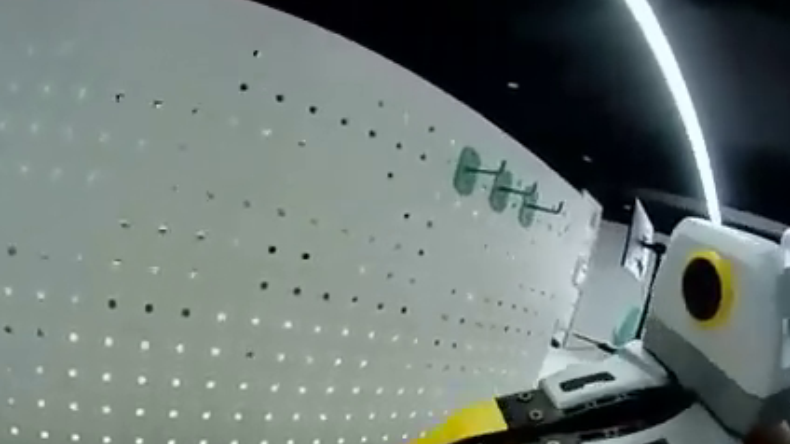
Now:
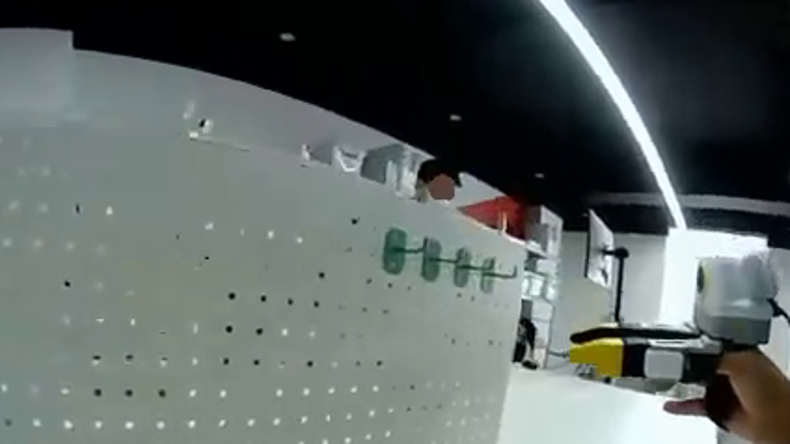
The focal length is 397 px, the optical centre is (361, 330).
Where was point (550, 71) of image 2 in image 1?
[614, 58]
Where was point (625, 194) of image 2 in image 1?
[668, 195]
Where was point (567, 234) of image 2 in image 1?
[605, 222]
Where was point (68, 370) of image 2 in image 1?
[82, 275]
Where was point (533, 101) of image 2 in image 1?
[593, 84]
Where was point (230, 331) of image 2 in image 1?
[273, 251]
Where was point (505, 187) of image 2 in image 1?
[553, 163]
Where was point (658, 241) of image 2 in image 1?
hidden
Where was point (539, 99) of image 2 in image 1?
[599, 83]
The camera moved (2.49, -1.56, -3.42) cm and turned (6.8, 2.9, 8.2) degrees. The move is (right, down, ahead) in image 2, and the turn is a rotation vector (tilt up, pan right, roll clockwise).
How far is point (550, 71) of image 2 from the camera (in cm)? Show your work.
Match in image 1: (614, 58)
Lens distortion: too large to triangulate
Depth ≈ 224.6 cm
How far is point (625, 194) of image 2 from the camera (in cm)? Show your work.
Match in image 1: (668, 195)
Lens distortion: too large to triangulate
Depth ≈ 399.5 cm
